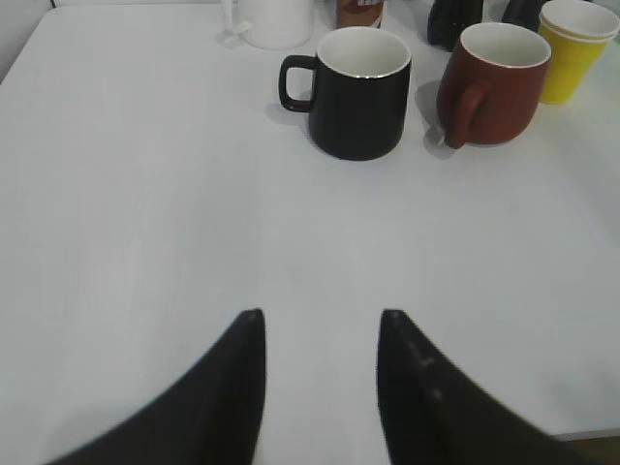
* **depth order the spot at pixel column 231, row 292 vs the spot at pixel column 254, row 103 - farther:** spot at pixel column 254, row 103
* **the black cup at column 354, row 89 z-depth (centimeters):** 38.4
* **the black cup at column 354, row 89–the spot at pixel column 14, row 160 distance (centimeters):** 29.8
* **the spot at pixel column 575, row 166-to-spot at pixel column 214, row 29 depth gap (centimeters):** 15.8
* **distance from camera to the spot at pixel column 429, row 355 (centimeters):** 9.3
* **sensor-to-spot at pixel column 23, row 344 distance (centimeters):** 30.2
* **3D distance between the spot at pixel column 231, row 292 and the spot at pixel column 429, row 355 (centimeters):** 25.2
